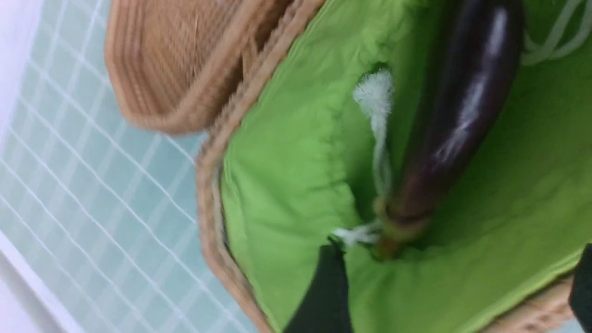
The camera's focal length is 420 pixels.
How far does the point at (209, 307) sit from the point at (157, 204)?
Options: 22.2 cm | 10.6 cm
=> 10.6 cm
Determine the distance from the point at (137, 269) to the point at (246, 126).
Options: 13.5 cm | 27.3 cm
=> 27.3 cm
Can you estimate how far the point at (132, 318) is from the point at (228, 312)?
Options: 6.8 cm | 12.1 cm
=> 12.1 cm
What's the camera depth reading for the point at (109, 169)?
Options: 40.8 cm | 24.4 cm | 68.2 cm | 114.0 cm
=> 40.8 cm
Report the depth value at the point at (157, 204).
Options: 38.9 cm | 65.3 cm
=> 38.9 cm
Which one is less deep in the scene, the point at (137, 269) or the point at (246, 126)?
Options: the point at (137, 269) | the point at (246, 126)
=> the point at (246, 126)
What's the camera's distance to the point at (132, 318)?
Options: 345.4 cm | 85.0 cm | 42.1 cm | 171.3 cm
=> 42.1 cm
